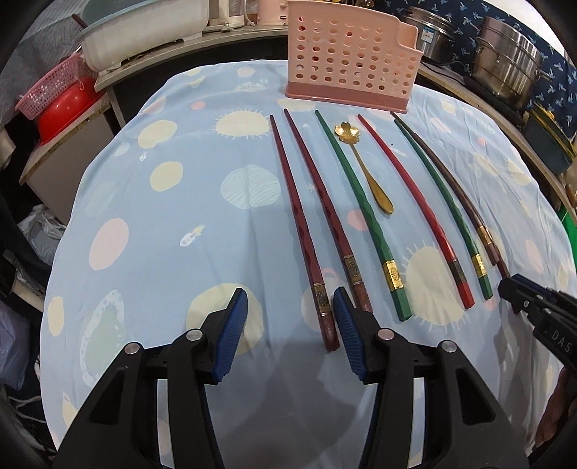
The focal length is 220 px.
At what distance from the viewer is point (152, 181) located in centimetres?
17.1

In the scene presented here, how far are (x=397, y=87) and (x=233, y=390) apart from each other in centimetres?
36.9

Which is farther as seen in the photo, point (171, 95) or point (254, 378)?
point (171, 95)

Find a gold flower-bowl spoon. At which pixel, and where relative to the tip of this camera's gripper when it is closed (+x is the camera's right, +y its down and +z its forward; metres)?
(364,166), offset (0.070, -0.097, 0.059)

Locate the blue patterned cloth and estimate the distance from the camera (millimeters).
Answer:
(162, 224), 147 millimeters

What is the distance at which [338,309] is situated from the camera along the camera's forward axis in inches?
4.26

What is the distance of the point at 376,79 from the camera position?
0.747ft

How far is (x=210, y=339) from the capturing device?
0.08m

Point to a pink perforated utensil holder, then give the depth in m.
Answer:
(351, 58), 0.207 m

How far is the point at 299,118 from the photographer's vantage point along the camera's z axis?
22.9 centimetres

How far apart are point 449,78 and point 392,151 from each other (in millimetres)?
709

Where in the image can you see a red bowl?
(65, 108)

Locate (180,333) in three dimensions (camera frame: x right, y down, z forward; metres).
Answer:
(-0.062, 0.057, 0.108)

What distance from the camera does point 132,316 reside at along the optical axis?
0.355ft

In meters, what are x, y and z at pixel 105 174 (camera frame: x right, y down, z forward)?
(-0.206, -0.067, 0.179)

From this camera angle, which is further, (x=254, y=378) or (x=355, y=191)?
(x=355, y=191)

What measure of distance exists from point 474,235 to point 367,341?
17.0 centimetres

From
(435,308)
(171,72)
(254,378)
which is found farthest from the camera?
(171,72)

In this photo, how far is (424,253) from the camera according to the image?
0.470 feet

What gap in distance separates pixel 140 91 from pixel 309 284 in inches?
25.62

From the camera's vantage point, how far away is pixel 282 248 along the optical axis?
143 millimetres

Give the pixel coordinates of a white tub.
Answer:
(141, 32)
